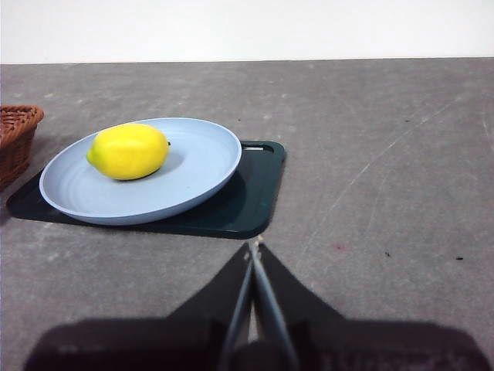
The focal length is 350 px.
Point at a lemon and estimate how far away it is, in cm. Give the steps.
Position in the image: (127, 151)
Opposite edges: (126, 123), (126, 179)
Apparent span = 179 - 123 = 56 px
Physical span ≈ 5.7 cm
Depth = focal length * physical span / apparent span = 350 * 5.7 / 56 = 35.6 cm
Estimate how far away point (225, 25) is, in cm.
70.0
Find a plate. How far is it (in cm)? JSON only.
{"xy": [204, 154], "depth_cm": 39.3}
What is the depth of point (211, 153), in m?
0.391
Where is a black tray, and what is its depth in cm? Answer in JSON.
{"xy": [237, 212], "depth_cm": 31.8}
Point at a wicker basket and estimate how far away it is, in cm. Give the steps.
Position in the image: (23, 116)
Opposite edges: (21, 105), (21, 172)
Apparent span = 172 - 105 = 67 px
Physical span ≈ 8.0 cm
Depth = focal length * physical span / apparent span = 350 * 8.0 / 67 = 41.8 cm
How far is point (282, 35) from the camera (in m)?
0.692
